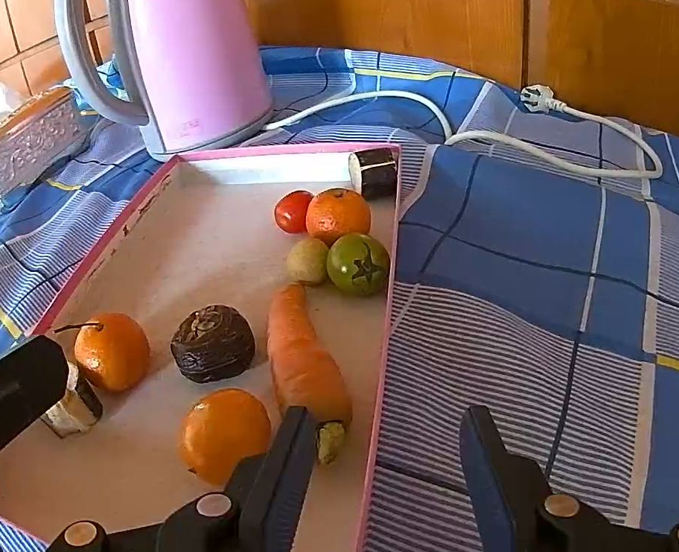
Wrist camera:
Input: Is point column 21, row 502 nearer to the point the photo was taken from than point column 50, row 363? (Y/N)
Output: N
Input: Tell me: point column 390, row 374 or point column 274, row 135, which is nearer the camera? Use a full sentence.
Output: Between point column 390, row 374 and point column 274, row 135, the one that comes first in depth is point column 390, row 374.
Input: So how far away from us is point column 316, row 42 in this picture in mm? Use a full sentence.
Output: The distance between the lens and point column 316, row 42 is 523 mm.
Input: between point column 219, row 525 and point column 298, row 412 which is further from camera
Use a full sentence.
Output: Of the pair point column 219, row 525 and point column 298, row 412, the one farther out is point column 298, row 412.
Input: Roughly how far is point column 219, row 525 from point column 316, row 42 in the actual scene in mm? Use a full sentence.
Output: Point column 316, row 42 lies at a distance from point column 219, row 525 of about 563 mm.
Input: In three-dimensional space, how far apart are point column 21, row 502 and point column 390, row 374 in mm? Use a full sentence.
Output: A straight line from point column 21, row 502 to point column 390, row 374 would be 195 mm long.
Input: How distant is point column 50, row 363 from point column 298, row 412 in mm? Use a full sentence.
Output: The direct distance between point column 298, row 412 and point column 50, row 363 works out to 70 mm.
